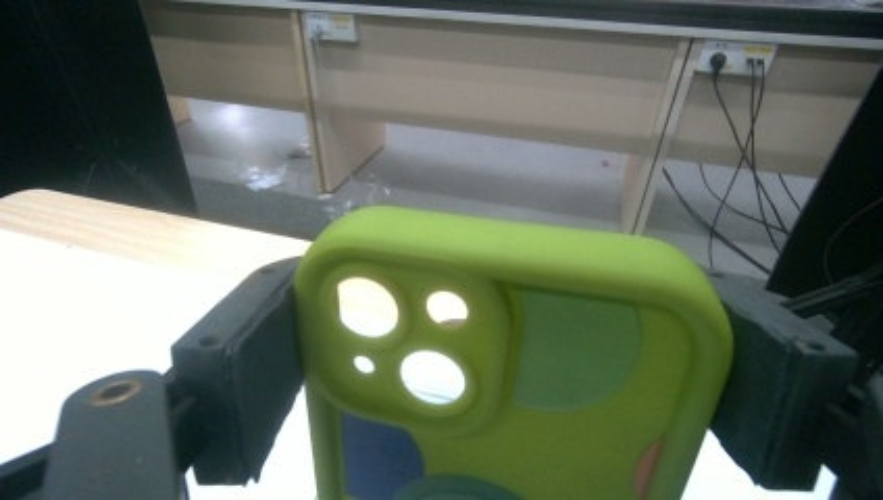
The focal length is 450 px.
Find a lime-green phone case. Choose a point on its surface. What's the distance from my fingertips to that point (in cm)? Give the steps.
Where the fingertips would meet: at (477, 277), depth ≈ 11.2 cm
Lime-green phone case: at (517, 346), depth ≈ 8.0 cm
Ahead = object depth - fingertip depth = 8.0 - 11.2 = -3.2 cm
Right of the fingertips ≈ 0.5 cm
Down from the fingertips ≈ 1.1 cm
Distance = √(ahead² + right² + down²) = √((-3.2)² + 0.5² + 1.1²) = 3.4 cm
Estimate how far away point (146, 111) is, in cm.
123.1
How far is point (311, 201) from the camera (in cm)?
175.2
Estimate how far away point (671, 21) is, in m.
1.011
